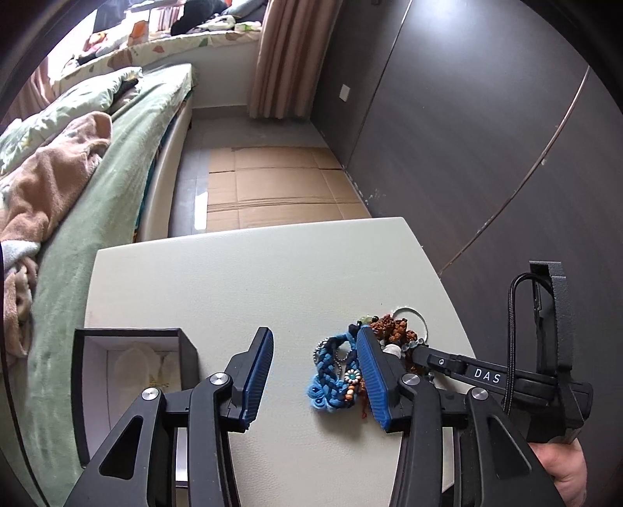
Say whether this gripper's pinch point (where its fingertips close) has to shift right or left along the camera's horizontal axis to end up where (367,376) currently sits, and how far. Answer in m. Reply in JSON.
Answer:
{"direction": "right", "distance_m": 0.022}

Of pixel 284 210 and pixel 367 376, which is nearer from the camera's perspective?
pixel 367 376

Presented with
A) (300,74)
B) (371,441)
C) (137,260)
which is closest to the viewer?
(371,441)

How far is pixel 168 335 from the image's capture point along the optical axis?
144 millimetres

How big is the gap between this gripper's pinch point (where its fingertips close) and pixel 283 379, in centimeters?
9.3

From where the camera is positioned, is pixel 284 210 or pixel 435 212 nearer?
pixel 435 212

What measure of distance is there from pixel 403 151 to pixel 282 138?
0.802m

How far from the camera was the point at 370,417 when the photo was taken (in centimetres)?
18.9

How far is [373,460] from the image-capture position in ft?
0.539

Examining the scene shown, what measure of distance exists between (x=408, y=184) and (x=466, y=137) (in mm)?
295

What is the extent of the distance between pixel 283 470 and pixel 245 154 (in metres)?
1.268

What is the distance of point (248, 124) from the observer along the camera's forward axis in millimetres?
1296

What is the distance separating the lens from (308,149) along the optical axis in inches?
48.74

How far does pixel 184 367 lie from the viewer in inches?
5.40

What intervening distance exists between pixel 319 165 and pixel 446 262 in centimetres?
81.3

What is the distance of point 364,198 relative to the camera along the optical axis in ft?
3.439

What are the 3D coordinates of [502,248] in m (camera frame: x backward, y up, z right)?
(-0.465, 0.057, 0.478)

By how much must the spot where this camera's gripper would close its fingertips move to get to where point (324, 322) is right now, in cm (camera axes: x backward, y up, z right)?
(-10.4, -1.6, 1.1)

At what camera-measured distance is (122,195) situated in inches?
11.88

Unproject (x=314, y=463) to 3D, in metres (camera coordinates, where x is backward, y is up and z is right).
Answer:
(-0.157, -0.164, 0.000)

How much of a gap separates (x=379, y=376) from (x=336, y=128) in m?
1.387

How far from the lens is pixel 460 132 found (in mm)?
505

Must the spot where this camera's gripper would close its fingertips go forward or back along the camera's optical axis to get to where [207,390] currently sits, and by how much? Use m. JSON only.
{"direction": "back", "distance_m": 0.059}

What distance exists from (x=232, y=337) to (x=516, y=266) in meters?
0.618

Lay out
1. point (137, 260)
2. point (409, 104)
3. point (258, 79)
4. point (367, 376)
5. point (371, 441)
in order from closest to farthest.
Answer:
point (367, 376)
point (371, 441)
point (137, 260)
point (409, 104)
point (258, 79)

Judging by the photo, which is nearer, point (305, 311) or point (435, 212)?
point (305, 311)

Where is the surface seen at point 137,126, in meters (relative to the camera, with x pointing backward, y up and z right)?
(-0.389, 0.358, -0.435)
